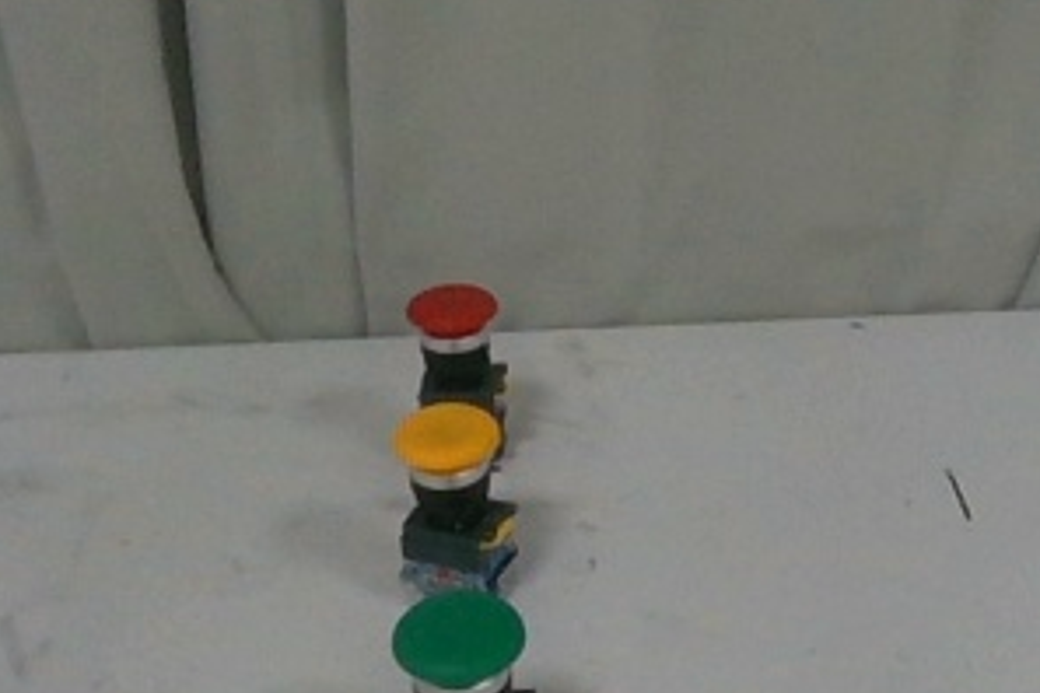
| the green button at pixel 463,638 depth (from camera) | 40 cm. |
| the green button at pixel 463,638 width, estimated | 4 cm. |
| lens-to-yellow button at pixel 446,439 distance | 49 cm. |
